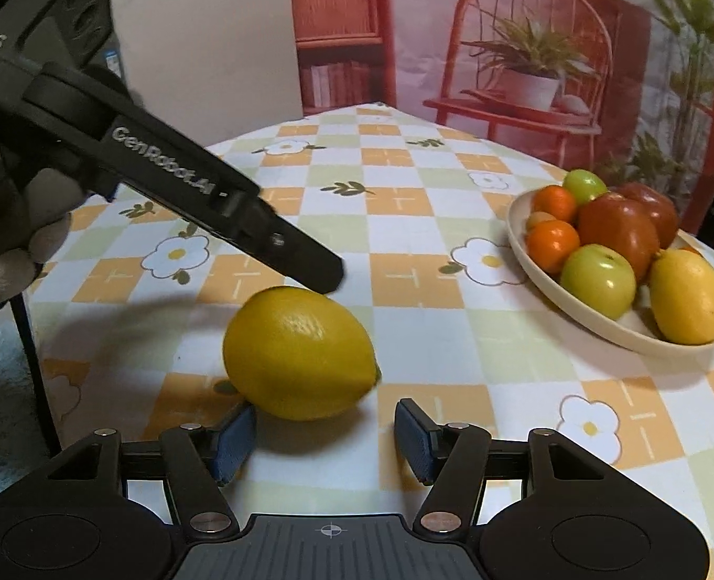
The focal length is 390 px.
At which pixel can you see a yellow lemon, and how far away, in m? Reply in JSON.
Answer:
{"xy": [299, 352], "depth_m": 0.118}

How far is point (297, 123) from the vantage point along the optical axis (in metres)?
0.532

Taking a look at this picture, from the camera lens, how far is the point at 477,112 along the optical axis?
0.810m

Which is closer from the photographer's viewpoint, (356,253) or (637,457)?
(637,457)

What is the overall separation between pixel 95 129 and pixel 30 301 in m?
0.252

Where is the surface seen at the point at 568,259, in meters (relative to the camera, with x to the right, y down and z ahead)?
(0.127, -0.020, 0.211)

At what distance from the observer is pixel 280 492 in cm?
14.0

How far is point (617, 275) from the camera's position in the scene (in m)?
0.183

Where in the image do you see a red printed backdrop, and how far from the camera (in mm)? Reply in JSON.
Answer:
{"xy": [528, 44], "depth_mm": 685}

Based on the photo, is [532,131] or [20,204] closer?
[20,204]

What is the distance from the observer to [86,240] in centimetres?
30.2

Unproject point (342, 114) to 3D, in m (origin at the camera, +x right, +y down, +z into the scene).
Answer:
(-0.019, -0.275, 0.569)

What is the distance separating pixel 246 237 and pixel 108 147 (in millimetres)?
59

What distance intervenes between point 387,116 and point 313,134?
14.6cm

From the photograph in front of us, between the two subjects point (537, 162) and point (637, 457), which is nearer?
point (637, 457)

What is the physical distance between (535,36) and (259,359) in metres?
0.918

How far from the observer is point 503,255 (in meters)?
0.270

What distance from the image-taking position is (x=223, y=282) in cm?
24.6

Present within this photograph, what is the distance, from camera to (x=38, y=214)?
11.4 centimetres
